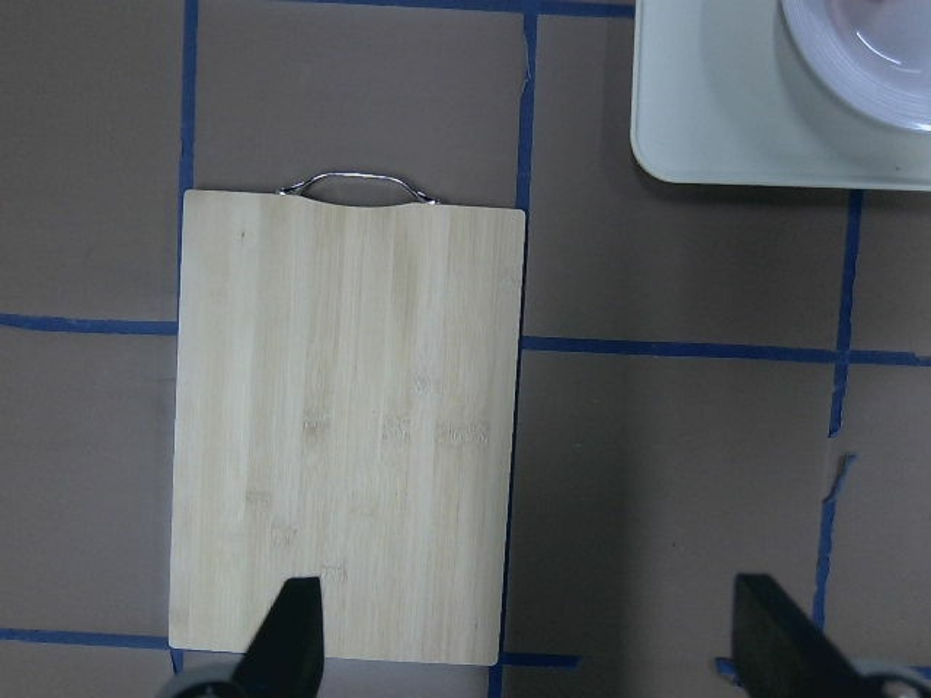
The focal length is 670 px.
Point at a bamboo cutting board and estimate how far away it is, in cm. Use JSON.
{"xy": [346, 335], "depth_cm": 48.4}
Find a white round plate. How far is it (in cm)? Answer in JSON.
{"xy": [867, 47], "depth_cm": 47.9}
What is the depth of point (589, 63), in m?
0.483
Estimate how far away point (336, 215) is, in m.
0.481
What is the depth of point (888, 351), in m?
0.492
